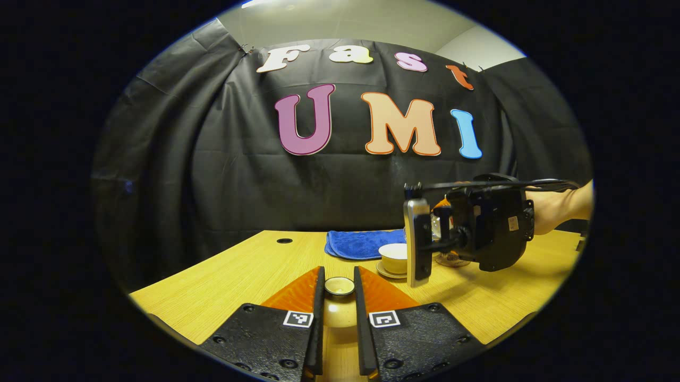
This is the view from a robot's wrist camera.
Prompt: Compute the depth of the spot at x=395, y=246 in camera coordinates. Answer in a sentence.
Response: The spot at x=395, y=246 sits about 12.4 in away.

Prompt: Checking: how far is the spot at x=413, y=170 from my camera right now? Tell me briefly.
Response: 24.6 in.

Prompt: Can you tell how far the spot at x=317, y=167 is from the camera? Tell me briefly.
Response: Looks like 25.1 in.

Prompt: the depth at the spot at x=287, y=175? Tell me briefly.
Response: Roughly 25.4 in.

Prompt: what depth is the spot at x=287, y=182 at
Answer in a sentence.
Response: It's 25.5 in away.

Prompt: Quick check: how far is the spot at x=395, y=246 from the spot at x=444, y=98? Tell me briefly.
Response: 33.2 in

